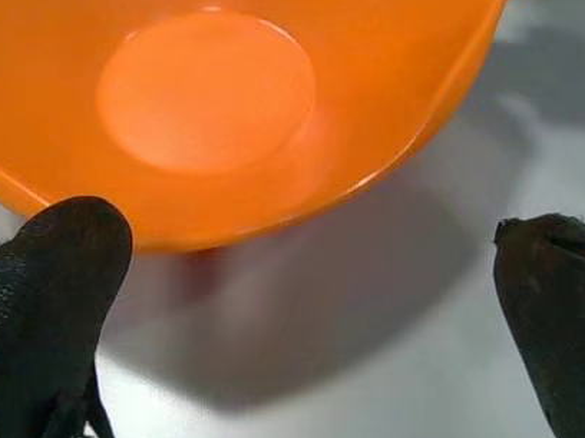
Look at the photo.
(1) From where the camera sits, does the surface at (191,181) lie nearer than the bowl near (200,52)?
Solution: Yes
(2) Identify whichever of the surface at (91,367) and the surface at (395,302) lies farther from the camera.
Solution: The surface at (395,302), it's more distant.
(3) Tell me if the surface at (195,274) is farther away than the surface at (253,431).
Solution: Yes
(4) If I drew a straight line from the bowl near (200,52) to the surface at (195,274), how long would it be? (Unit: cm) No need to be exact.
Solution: Somewhere around 10 centimeters.
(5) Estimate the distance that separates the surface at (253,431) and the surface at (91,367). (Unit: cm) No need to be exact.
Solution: Estimated: 10 centimeters.
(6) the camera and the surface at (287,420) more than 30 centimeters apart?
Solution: No
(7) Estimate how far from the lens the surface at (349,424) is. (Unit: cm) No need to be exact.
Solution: Maybe 17 centimeters.
